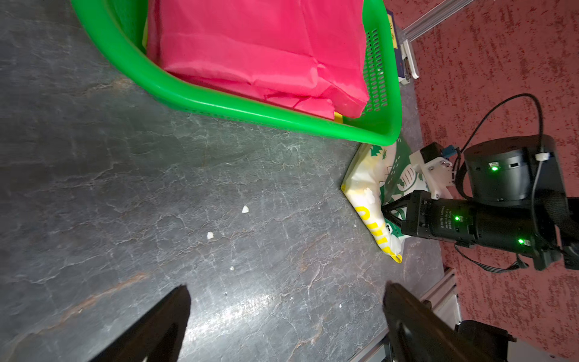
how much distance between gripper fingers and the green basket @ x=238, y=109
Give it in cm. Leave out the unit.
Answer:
12.2
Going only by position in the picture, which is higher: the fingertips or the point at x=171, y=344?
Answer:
the fingertips
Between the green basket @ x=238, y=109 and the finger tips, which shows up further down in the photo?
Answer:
the finger tips
